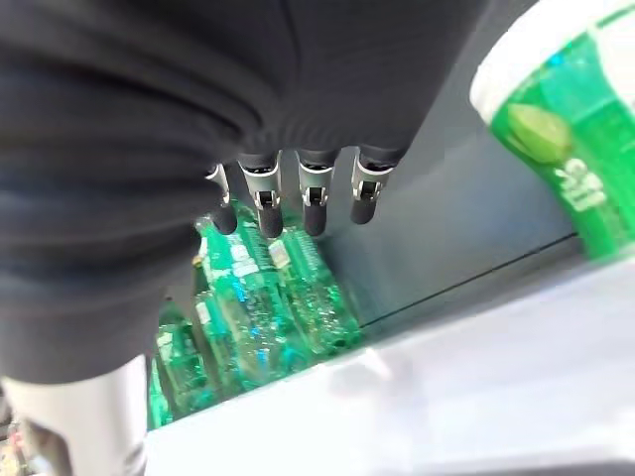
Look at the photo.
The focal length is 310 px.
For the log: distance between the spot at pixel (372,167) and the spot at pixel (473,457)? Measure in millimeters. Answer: Around 109 millimeters, point to point.
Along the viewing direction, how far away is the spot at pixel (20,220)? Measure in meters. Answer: Somewhere near 0.048 meters.
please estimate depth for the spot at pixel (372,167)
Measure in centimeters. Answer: 11.8 centimeters or so.
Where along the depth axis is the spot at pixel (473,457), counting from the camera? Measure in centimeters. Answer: I'd say 10.8 centimeters.
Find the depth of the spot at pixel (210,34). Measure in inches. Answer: It's about 1.7 inches away.
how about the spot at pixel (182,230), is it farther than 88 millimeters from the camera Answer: no
